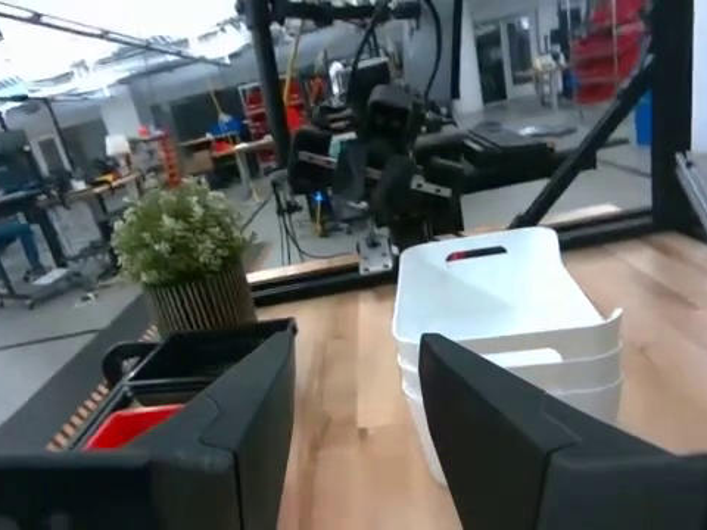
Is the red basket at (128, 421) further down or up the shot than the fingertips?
down

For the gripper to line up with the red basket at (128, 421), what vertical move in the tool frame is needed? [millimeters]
down 205 millimeters

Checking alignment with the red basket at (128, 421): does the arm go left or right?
left

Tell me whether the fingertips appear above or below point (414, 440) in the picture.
above

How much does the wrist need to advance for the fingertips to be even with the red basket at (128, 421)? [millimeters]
around 240 millimeters

